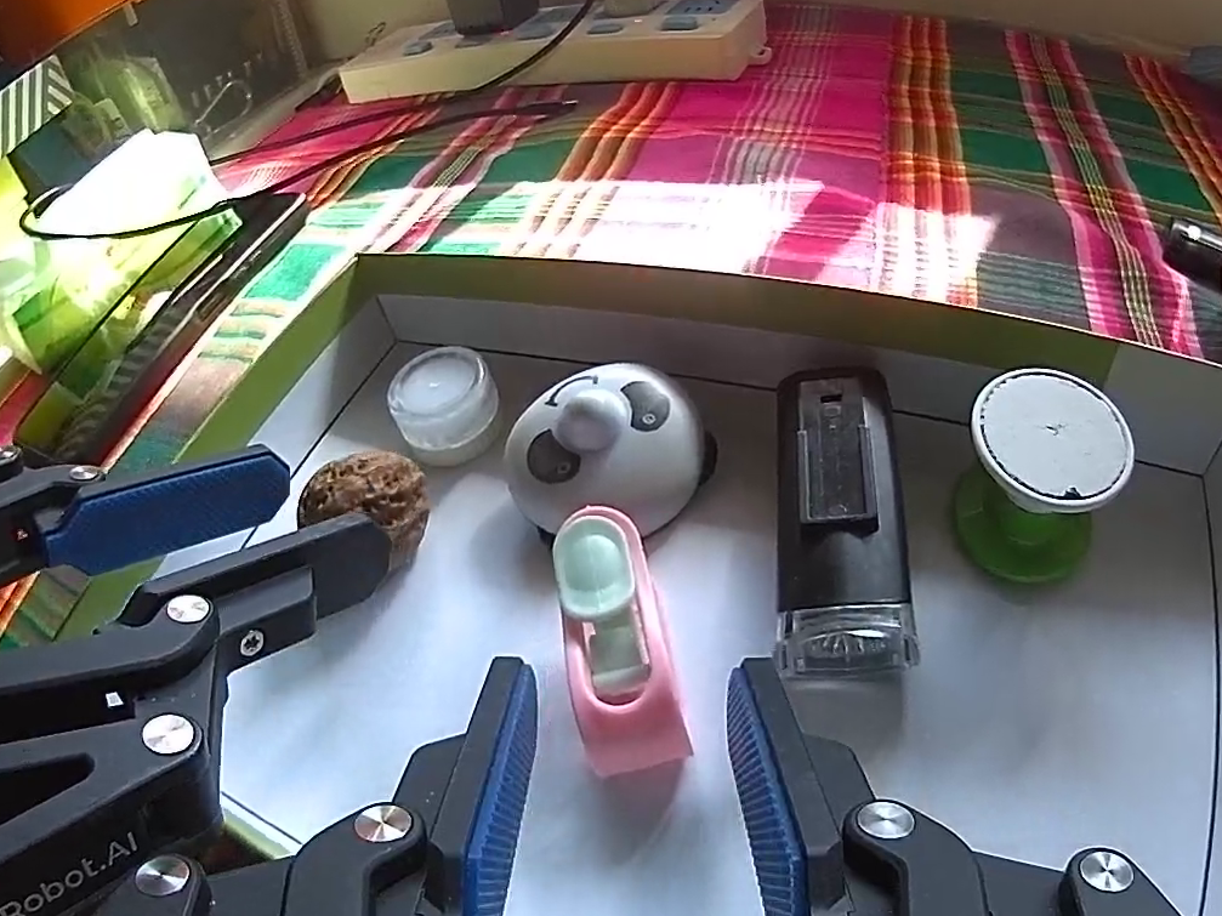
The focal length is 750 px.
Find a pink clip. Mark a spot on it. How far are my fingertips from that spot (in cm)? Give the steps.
Where the fingertips would meet: at (630, 699), depth ≈ 12.9 cm
Pink clip: at (626, 699), depth ≈ 12.1 cm
Ahead = object depth - fingertip depth = 12.1 - 12.9 = -0.8 cm
Right of the fingertips ≈ -0.1 cm
Down from the fingertips ≈ -0.2 cm
Straight-line distance = √(ahead² + right² + down²) = √((-0.8)² + (-0.1)² + (-0.2)²) = 0.8 cm
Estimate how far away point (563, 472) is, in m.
0.160
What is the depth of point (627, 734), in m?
0.120
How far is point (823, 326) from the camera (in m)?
0.163
